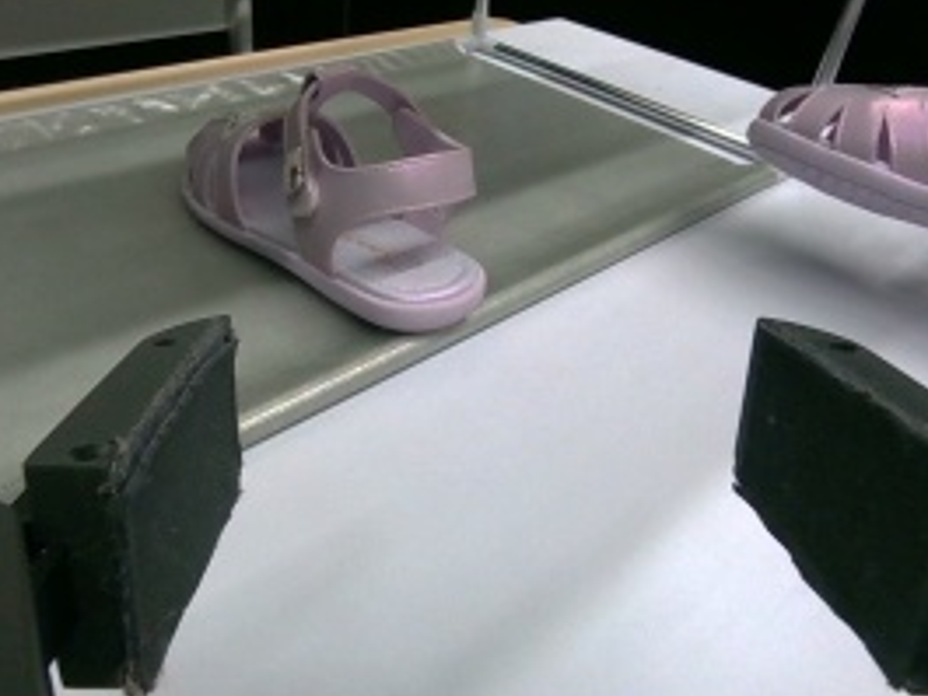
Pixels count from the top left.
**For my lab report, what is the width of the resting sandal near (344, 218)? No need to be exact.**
The breadth of the resting sandal near (344, 218) is about 8 cm.

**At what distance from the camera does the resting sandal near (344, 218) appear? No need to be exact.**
The distance from the camera to the resting sandal near (344, 218) is 26 cm.

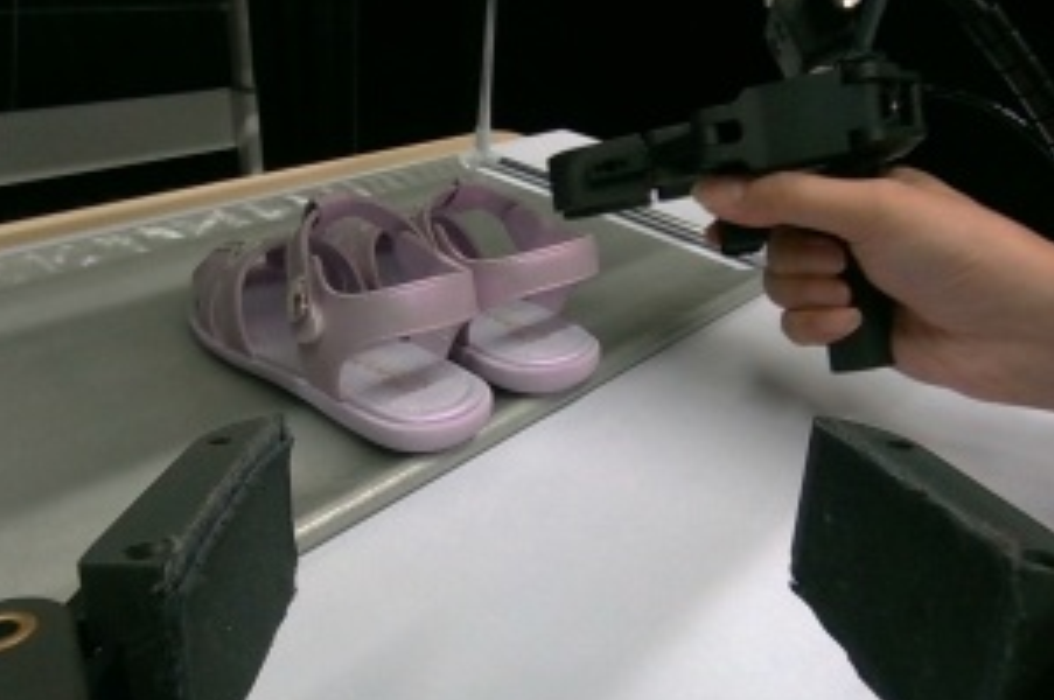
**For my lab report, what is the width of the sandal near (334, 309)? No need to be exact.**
The breadth of the sandal near (334, 309) is about 8 cm.

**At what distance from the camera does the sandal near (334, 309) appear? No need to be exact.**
The distance from the camera to the sandal near (334, 309) is 26 cm.

